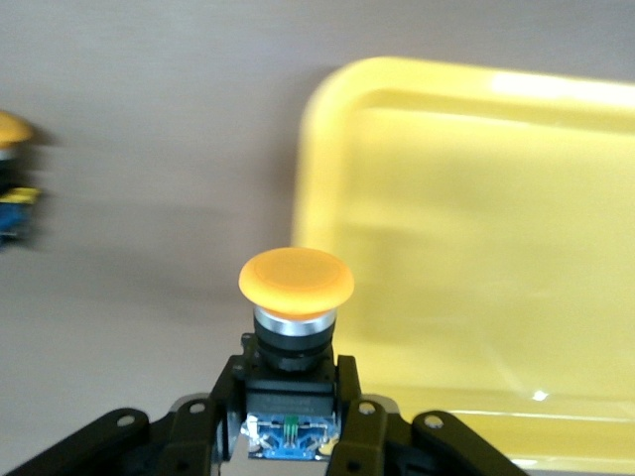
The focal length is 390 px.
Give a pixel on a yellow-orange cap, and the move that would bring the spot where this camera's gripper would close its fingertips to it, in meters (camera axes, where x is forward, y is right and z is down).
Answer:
(296, 280), offset (-0.040, 0.003, -0.047)

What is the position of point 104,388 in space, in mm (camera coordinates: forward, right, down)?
(283, -160, 111)

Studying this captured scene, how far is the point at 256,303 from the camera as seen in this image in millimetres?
123

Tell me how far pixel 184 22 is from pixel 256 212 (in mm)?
108

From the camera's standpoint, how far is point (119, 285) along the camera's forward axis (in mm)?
252

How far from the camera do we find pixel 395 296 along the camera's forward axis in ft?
0.847

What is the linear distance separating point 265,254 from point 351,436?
0.065 metres

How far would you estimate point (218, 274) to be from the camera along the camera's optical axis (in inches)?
9.88

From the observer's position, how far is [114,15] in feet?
0.640

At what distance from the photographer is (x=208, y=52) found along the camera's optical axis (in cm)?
20.2

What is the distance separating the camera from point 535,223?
241 mm

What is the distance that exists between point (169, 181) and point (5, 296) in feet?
0.467

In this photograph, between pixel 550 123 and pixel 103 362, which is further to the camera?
pixel 103 362

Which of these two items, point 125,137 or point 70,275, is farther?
point 70,275

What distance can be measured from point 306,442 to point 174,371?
174 mm

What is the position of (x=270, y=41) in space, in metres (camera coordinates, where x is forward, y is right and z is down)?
(0.201, -0.026, -0.104)

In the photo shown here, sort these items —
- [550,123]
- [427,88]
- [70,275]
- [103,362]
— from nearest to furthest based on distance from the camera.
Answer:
[427,88]
[550,123]
[70,275]
[103,362]

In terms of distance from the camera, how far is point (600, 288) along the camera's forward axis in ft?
0.847
